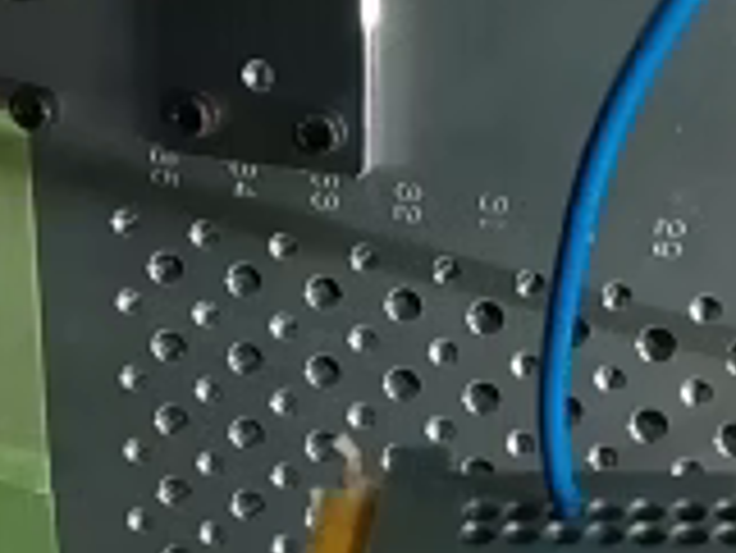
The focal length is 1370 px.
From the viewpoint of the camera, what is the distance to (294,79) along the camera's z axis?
30.9 centimetres

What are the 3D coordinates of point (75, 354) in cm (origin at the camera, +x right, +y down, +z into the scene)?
(-7.2, 2.0, 36.0)

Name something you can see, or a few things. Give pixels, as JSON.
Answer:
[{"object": "connector", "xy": [605, 550]}, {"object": "blue cable", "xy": [596, 166]}]

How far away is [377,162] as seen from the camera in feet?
1.03

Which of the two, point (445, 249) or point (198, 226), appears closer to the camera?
point (445, 249)

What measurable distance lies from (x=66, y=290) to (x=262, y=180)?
2.48 inches

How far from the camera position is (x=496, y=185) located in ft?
1.00

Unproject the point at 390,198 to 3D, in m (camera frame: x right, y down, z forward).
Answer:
(0.005, -0.018, 0.314)

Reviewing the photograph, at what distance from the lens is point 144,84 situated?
1.075 ft

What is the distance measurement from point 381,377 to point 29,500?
0.11 meters

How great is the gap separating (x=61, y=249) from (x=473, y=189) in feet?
0.35

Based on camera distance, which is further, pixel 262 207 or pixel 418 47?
pixel 262 207

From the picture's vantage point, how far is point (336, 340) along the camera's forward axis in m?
0.33

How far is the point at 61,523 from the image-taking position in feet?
1.24

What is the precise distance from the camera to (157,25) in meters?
0.32

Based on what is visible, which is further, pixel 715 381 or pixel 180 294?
pixel 180 294

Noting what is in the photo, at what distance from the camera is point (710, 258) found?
290 mm

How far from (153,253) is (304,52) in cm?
6.7
